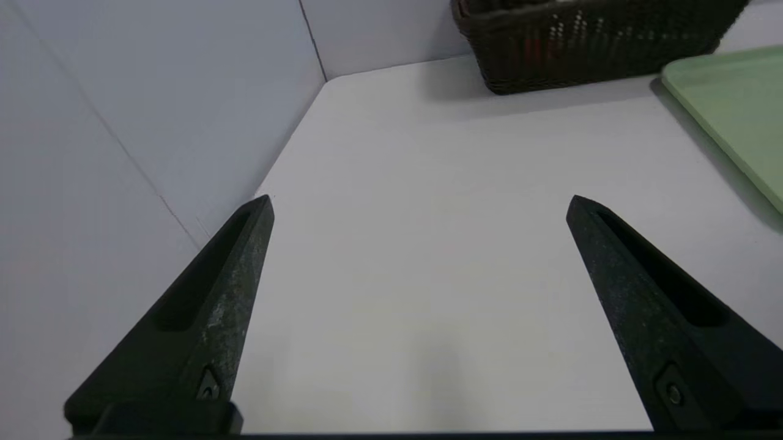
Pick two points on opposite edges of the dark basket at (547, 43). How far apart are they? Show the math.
True size: about 25.2 cm
Edge pixels: (471, 47), (716, 47)
Size in pixels = 716 - 471 = 245 px
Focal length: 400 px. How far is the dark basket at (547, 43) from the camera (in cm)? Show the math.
Distance = focal length * true size / size in pixels = 400 * 25.2 / 245 = 41.1 cm
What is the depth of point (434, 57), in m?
0.614
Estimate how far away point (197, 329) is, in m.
0.073
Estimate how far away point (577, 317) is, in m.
0.235
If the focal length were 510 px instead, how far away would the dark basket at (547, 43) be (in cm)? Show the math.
Distance = focal length * true size / size in pixels = 510 * 25.2 / 245 = 52.5 cm
